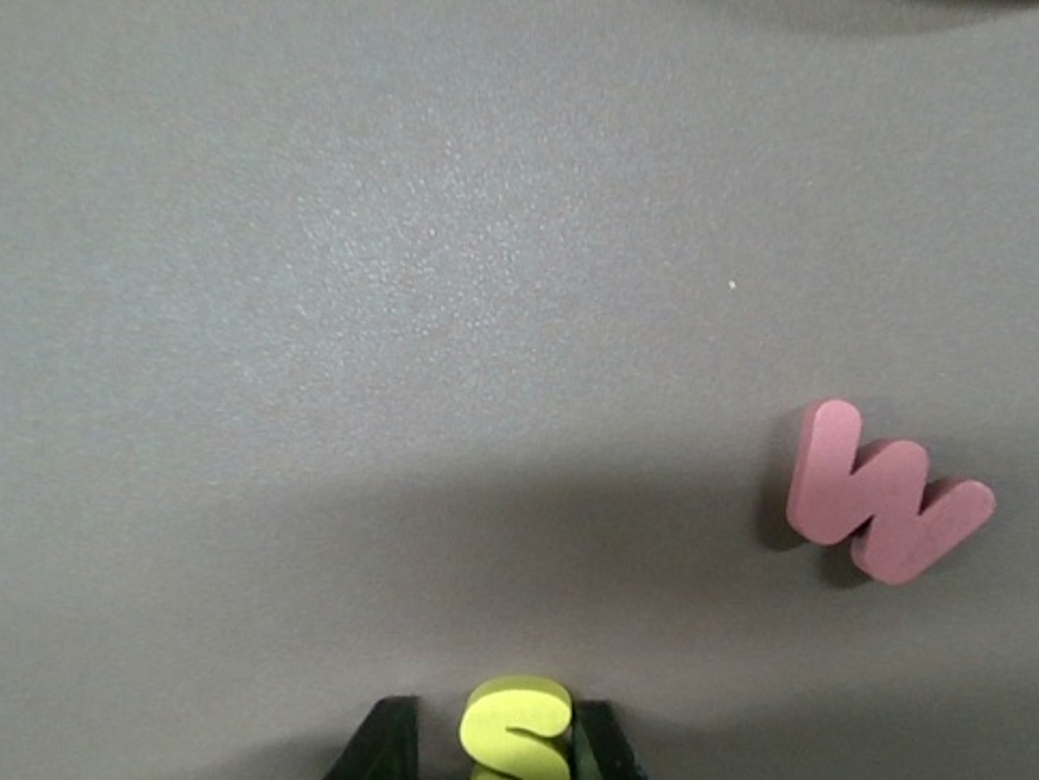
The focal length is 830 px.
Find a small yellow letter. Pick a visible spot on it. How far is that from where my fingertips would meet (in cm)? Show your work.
Where the fingertips would meet: pixel (492, 743), depth ≈ 16.4 cm
Small yellow letter: pixel (517, 718), depth ≈ 14.6 cm
Ahead = object depth - fingertip depth = 14.6 - 16.4 = -1.8 cm
Right of the fingertips ≈ 0.6 cm
Down from the fingertips ≈ -1.1 cm
Total distance = √(ahead² + right² + down²) = √((-1.8)² + 0.6² + (-1.1)²) = 2.2 cm
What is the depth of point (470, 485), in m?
0.15
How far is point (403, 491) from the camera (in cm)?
15.3
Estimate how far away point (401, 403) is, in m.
0.15
